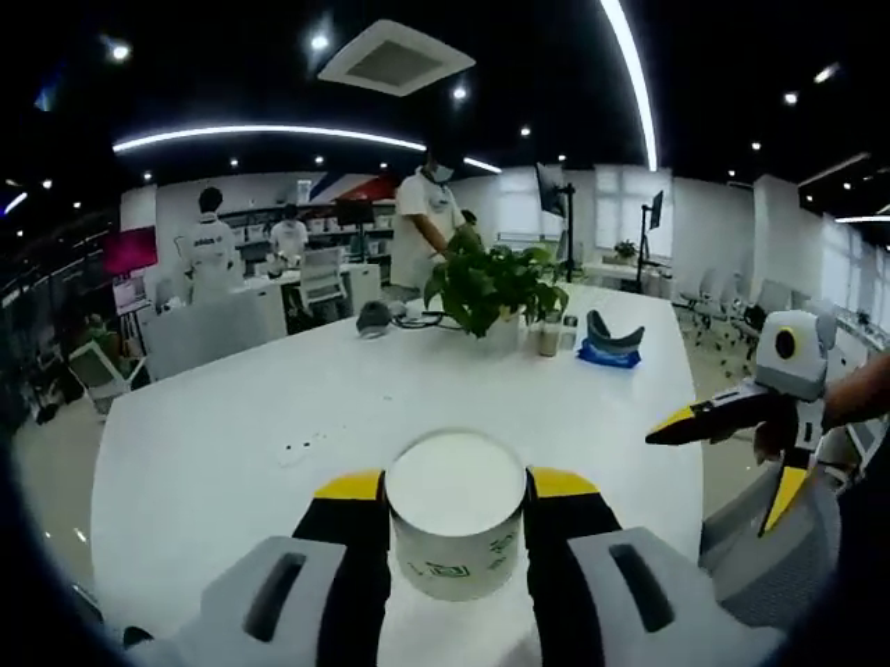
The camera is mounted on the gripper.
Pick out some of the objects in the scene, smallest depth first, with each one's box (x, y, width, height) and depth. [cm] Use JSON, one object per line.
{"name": "green potted plant", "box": [424, 233, 145, 105], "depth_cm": 68.8}
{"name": "dark gray curved object", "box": [587, 310, 58, 44], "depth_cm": 70.6}
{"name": "blue plastic packet", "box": [577, 339, 64, 29], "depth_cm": 73.2}
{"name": "small glass jar", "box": [538, 311, 24, 46], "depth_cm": 77.1}
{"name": "small glass jar", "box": [560, 315, 18, 35], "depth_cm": 80.4}
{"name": "gray round object", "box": [356, 302, 36, 36], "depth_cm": 93.1}
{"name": "black monitor", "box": [535, 163, 31, 55], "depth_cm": 191.2}
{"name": "black monitor", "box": [649, 190, 14, 39], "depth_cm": 209.5}
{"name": "gray office chair", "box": [299, 247, 47, 64], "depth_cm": 274.5}
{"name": "green potted plant", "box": [615, 239, 22, 24], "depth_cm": 361.3}
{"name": "black monitor", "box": [335, 200, 39, 27], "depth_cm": 368.4}

